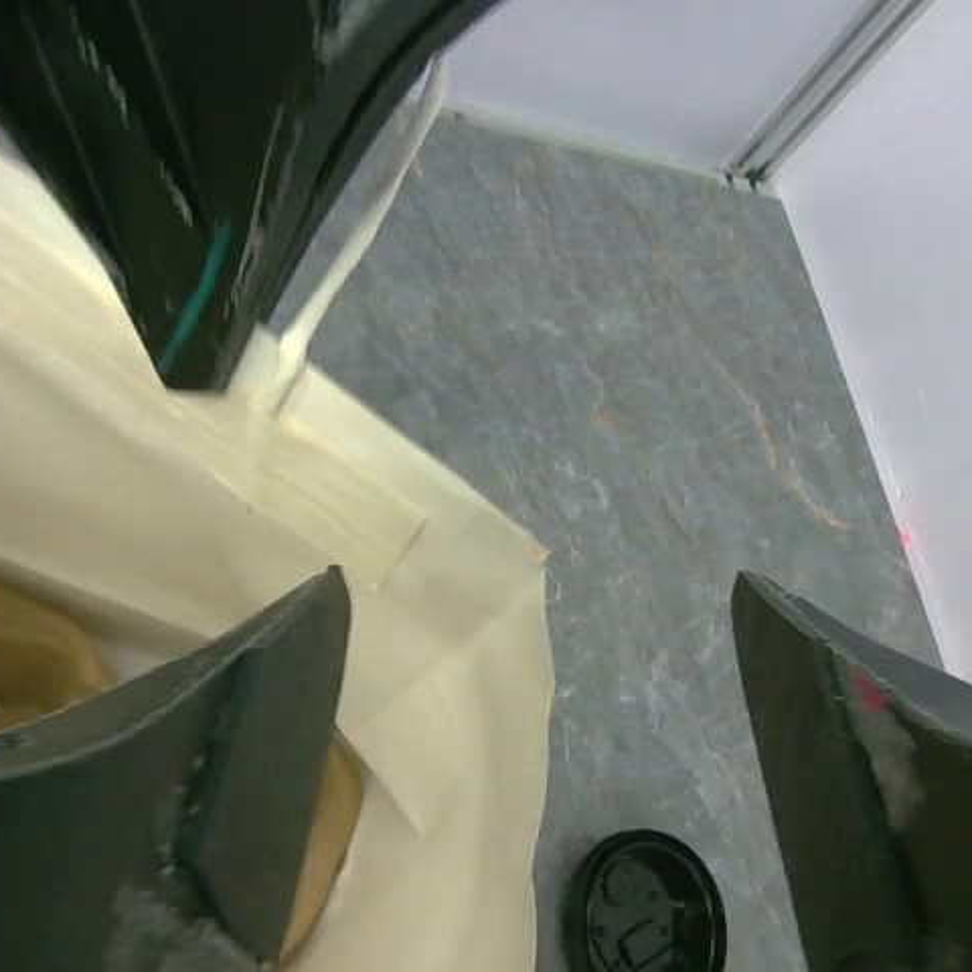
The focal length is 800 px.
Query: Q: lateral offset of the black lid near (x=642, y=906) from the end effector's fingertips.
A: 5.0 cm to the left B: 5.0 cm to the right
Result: B: 5.0 cm to the right
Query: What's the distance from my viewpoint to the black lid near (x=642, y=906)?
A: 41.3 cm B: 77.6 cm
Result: A: 41.3 cm
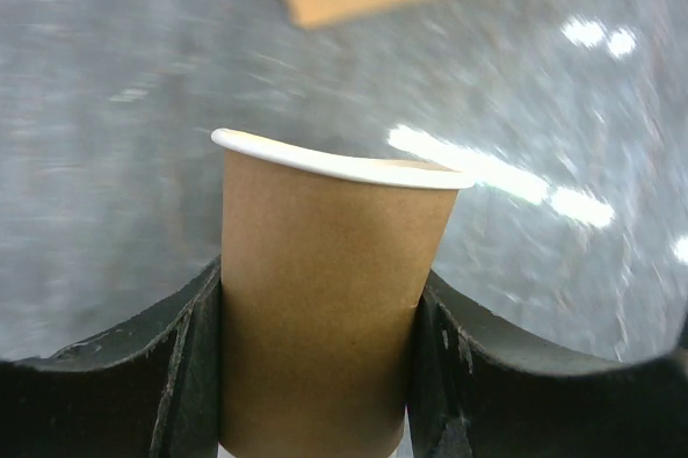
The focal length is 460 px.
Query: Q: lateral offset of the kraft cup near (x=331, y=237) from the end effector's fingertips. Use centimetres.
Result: 0.3 cm to the right
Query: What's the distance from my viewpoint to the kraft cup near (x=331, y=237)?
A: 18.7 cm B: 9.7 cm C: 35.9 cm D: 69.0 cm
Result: B: 9.7 cm
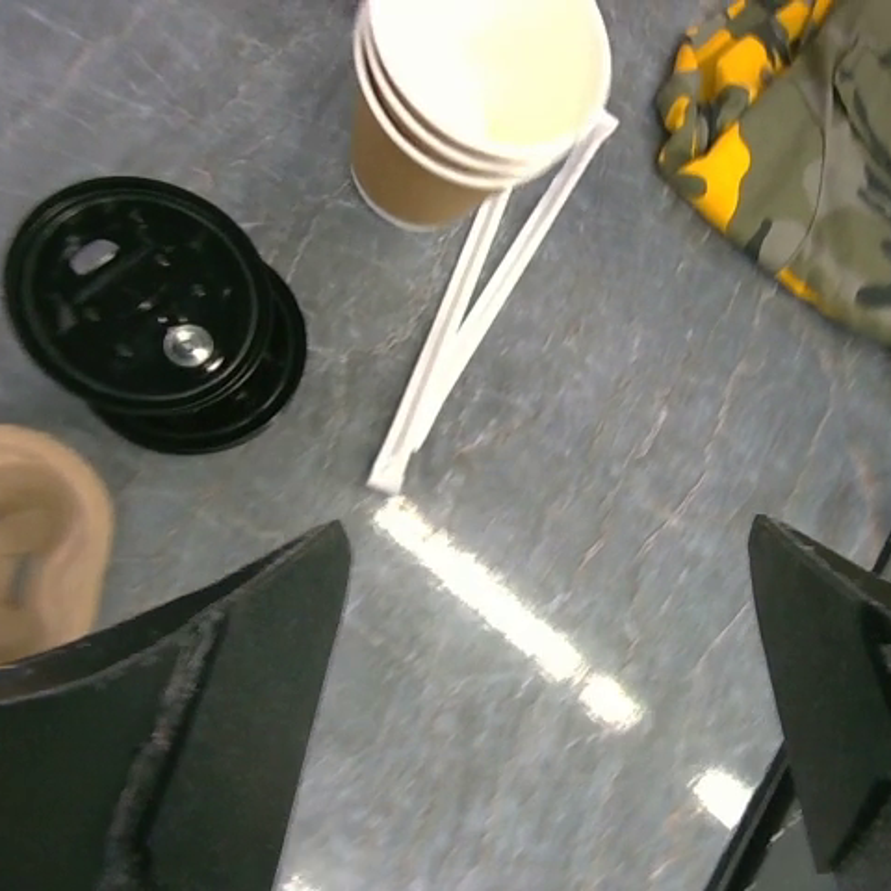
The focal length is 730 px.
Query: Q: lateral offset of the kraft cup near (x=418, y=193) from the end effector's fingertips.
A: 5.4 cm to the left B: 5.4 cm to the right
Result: A: 5.4 cm to the left
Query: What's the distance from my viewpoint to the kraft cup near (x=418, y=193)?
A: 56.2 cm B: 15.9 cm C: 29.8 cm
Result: C: 29.8 cm
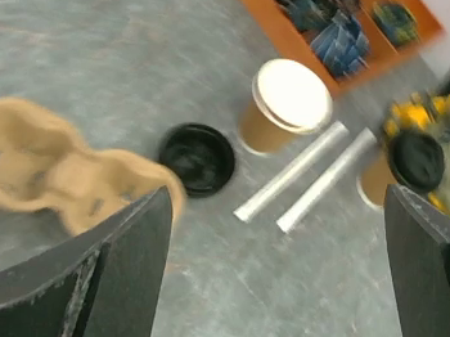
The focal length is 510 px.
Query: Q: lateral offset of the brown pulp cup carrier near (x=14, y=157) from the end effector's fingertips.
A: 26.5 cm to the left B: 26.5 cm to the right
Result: A: 26.5 cm to the left
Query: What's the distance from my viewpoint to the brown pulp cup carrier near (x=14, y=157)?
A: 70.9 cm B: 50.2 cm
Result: B: 50.2 cm
